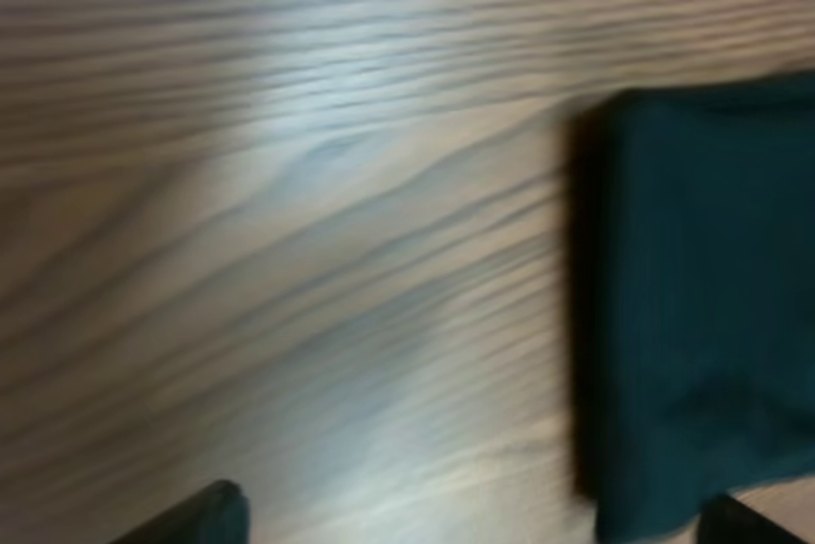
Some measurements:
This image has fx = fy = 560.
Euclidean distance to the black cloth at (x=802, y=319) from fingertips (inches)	8.4
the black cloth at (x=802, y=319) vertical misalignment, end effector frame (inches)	down by 1.6
